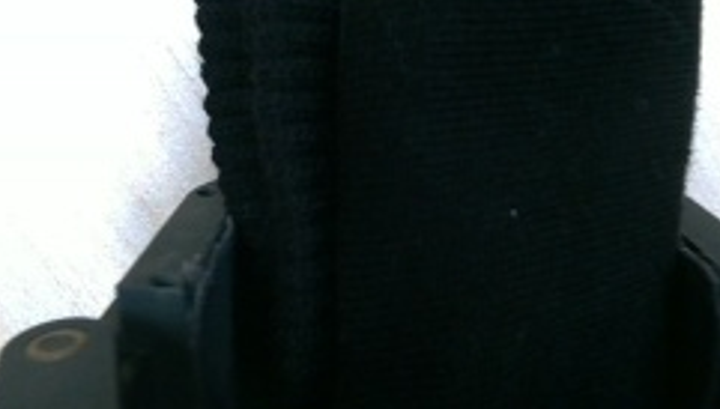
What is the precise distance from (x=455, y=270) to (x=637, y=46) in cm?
3.1

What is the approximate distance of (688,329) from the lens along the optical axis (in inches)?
3.00

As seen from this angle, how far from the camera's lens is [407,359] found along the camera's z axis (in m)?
0.075

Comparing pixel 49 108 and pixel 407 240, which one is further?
pixel 49 108

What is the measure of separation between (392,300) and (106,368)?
3.1cm

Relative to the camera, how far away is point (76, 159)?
10.8 centimetres

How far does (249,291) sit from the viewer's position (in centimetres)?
8.3

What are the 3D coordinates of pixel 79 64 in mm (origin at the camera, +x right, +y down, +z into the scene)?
(-45, -23, 105)

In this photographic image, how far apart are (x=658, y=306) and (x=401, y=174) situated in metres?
0.036

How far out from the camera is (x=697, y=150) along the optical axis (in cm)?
11.7

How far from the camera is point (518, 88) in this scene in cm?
6.8

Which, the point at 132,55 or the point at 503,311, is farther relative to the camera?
the point at 132,55

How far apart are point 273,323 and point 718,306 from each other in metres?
0.051

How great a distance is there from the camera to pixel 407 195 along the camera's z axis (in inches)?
2.80

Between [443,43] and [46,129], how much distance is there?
72 millimetres

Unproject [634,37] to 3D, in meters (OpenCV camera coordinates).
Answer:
(0.030, -0.018, 0.069)

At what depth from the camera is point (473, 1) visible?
0.065 meters

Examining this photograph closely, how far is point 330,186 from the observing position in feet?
0.253

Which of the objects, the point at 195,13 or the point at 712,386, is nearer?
the point at 712,386

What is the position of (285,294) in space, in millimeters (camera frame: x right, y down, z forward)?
(-9, 11, 79)

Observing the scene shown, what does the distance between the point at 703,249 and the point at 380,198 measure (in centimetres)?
4.0
